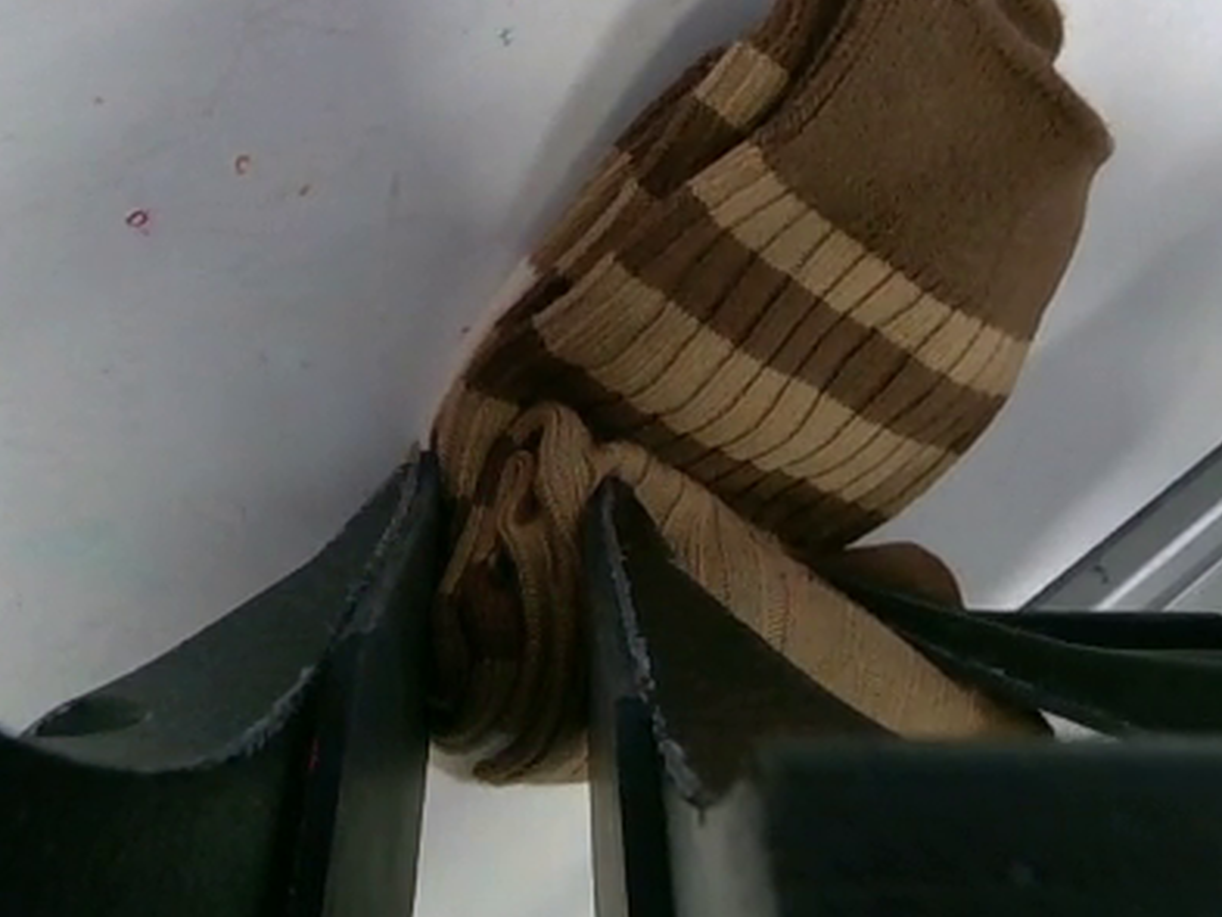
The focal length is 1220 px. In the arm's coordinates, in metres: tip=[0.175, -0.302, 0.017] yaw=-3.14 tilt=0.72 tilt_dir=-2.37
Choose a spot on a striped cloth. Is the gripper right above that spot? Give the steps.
Striped cloth: pixel (778, 312)
Going straight down, the gripper lands at: (516, 497)
Gap right in the picture ≈ 0.033 m
Gap up in the picture ≈ 0.020 m
Picture right, in the arm's axes = (cos(yaw), sin(yaw)) = (cos(-3.14), sin(-3.14)) = (-1.000, -0.002)
Picture up, in the arm's axes = (-sin(yaw), cos(yaw)) = (0.002, -1.000)
Move = gap right × picture right + gap up × picture up = 0.033 × (-1.000, -0.002) + 0.020 × (0.002, -1.000) = (-0.033, -0.020) m
Goal = tip + move = (0.175, -0.302) + (-0.033, -0.020) = (0.142, -0.322) m
Length of the move = √((-0.033)² + (-0.020)²) = 0.039 m
Lined up (within 0.02 m)? 0.039 ≥ 0.02, so no
